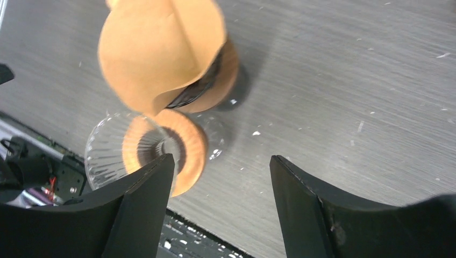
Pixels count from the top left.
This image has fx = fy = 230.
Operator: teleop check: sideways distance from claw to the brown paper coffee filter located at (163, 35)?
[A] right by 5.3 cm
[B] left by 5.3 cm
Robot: [B]
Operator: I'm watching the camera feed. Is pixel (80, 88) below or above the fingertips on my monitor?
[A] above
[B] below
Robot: [A]
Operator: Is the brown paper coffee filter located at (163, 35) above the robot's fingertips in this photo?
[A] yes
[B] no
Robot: [A]
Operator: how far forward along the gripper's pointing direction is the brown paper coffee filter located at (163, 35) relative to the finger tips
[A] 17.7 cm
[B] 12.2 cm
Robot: [B]
